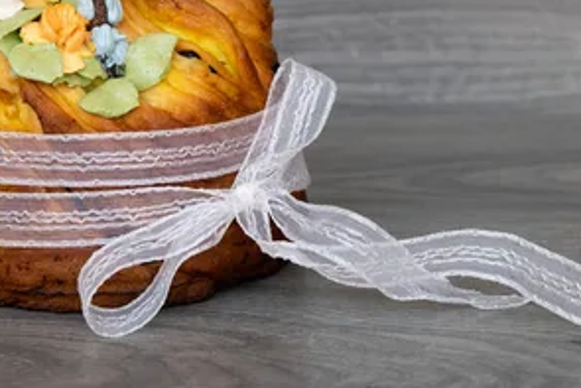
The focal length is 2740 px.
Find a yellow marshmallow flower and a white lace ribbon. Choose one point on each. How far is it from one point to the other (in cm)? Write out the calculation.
Yellow marshmallow flower: at (62, 36), depth: about 103.3 cm
White lace ribbon: at (300, 227), depth: about 106.1 cm
Offset in the image plane: about 11.6 cm
Depth offset = 106.1 - 103.3 = 2.8 cm
Distance = sqrt(offset in the image plane^2 + depth offset^2) = sqrt(11.6^2 + 2.8^2) = 11.9 cm
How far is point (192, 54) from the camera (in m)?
1.05
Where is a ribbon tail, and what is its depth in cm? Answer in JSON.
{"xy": [526, 268], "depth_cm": 105.2}
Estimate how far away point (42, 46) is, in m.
1.03
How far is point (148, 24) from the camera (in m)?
1.05
